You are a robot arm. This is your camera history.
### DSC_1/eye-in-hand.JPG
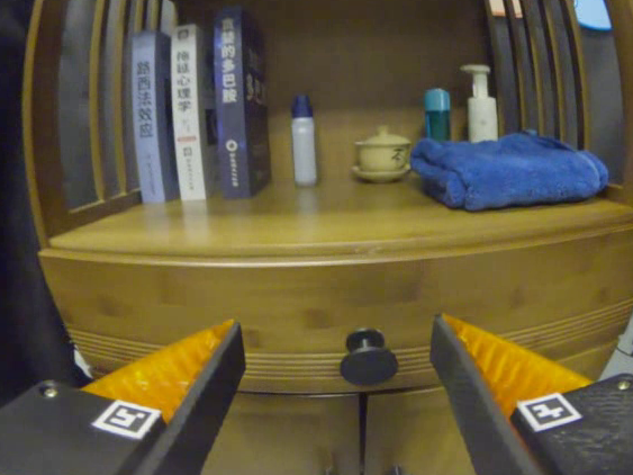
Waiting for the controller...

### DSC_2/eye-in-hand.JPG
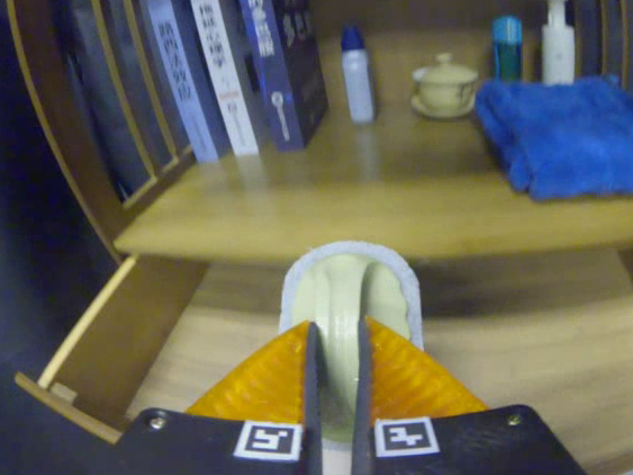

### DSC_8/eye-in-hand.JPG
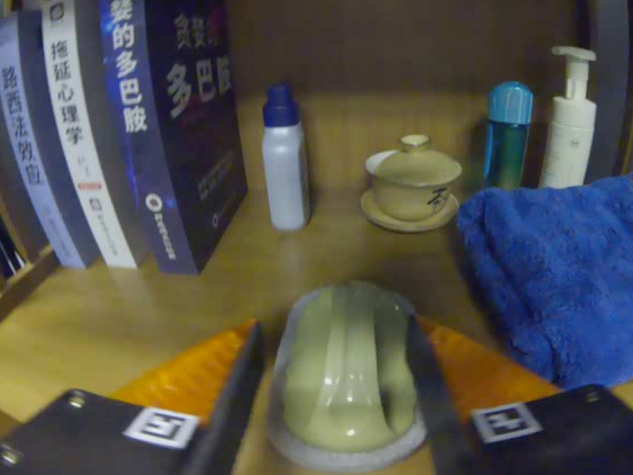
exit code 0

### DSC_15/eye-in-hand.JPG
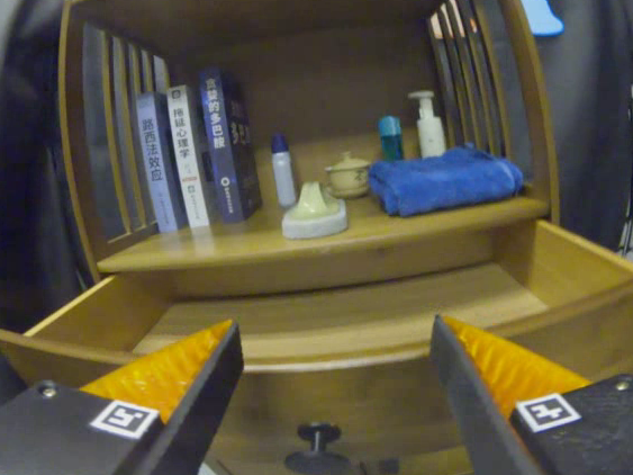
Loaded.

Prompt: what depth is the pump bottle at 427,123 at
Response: 577 millimeters

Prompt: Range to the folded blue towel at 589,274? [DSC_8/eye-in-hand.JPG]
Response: 159 millimeters

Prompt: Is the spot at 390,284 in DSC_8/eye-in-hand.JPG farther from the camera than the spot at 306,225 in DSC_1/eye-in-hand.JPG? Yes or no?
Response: no

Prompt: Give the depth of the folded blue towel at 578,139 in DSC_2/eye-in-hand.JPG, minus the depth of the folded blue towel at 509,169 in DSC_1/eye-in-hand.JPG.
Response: -55 millimeters

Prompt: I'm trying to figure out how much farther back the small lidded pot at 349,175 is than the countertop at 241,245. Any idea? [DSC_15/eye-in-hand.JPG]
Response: 179 millimeters

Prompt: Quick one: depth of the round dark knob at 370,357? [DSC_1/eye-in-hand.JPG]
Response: 223 millimeters

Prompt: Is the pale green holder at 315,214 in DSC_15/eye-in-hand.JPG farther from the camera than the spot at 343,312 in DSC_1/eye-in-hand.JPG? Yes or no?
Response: yes

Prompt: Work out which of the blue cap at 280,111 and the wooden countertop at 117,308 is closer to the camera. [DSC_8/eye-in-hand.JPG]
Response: the wooden countertop

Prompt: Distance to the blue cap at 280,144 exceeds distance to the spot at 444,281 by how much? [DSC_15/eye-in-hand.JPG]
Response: 124 millimeters

